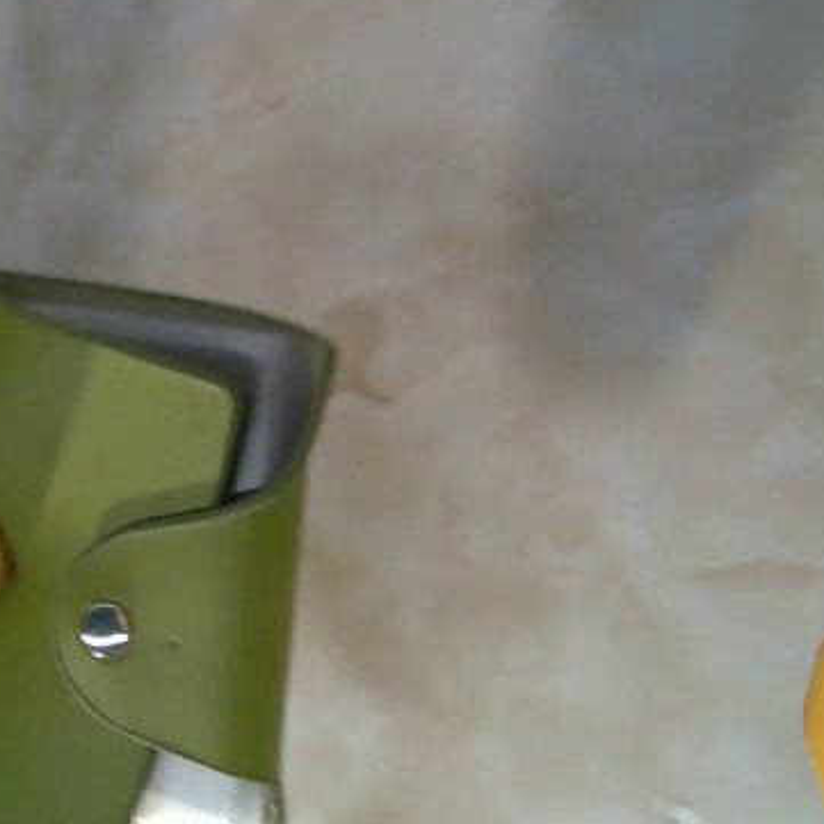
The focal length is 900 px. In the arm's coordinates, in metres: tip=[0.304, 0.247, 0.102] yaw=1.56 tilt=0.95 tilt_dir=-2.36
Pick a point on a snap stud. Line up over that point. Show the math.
Snap stud: at (108, 631)
Going straight down, the gripper lands at: (730, 599)
Offset right in the picture ≈ -0.081 m
Offset up in the picture ≈ -0.005 m
Picture right, in the arm's axes = (cos(yaw), sin(yaw)) = (cos(1.56), sin(1.56)) = (0.011, 1.000)
Picture up, in the arm's axes = (-sin(yaw), cos(yaw)) = (-1.000, 0.011)
Move = offset right × picture right + offset up × picture up = -0.081 × (0.011, 1.000) + (-0.005) × (-1.000, 0.011) = (0.004, -0.081) m
Target = tip + move = (0.304, 0.247) + (0.004, -0.081) = (0.308, 0.166) m
Length of the move = √(0.004² + (-0.081)²) = 0.081 m
Lined up already (within 0.02 m)? 0.081 ≥ 0.02, so no
